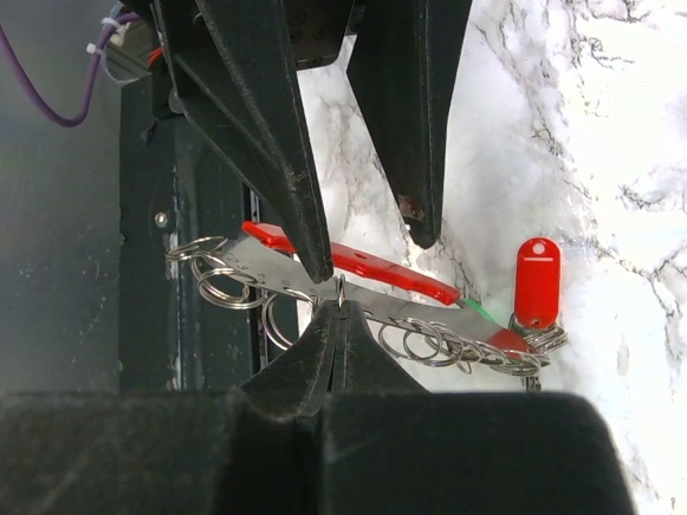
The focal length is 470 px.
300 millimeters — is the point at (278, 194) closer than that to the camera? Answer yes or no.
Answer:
Yes.
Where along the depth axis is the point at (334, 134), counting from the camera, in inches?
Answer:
12.4 inches.
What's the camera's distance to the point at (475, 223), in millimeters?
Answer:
264 millimeters.
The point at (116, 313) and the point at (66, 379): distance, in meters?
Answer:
0.075 meters.
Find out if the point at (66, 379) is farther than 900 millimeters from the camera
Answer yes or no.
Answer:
No.
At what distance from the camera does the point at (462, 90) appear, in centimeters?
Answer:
27.9 centimeters.
